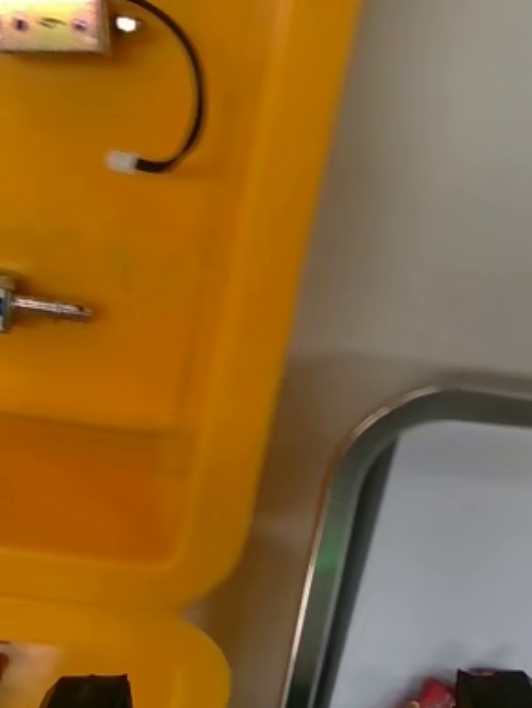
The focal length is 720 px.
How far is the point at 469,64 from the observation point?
8.38 inches

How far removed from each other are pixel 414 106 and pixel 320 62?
78 mm

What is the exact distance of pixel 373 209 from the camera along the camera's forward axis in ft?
0.743

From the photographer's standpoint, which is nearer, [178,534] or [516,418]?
[178,534]

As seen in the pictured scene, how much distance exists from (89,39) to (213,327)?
0.269 ft

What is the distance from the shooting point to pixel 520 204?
0.229 m

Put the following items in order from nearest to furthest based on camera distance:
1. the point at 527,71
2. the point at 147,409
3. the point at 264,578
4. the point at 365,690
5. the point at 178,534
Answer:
1. the point at 178,534
2. the point at 527,71
3. the point at 147,409
4. the point at 264,578
5. the point at 365,690

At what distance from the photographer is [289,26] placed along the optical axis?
0.476 feet

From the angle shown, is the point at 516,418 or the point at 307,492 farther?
the point at 307,492

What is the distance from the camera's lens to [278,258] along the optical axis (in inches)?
6.41

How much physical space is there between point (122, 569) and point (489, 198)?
0.519ft

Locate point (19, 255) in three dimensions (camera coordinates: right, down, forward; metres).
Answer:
(-0.076, -0.030, 0.223)

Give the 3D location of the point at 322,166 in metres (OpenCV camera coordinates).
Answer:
(0.012, -0.041, 0.156)

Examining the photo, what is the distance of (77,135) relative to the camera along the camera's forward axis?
21.1 cm

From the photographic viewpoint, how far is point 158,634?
0.650ft

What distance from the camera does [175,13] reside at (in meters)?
0.201

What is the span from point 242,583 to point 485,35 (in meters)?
0.208

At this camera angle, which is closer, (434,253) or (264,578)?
(434,253)

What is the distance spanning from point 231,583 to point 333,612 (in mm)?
43

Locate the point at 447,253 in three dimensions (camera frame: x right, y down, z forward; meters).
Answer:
(0.060, -0.033, 0.233)

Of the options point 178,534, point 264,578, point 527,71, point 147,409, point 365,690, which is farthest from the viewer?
point 365,690

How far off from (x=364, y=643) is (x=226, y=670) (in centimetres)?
9.9

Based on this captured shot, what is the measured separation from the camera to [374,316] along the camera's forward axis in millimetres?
239
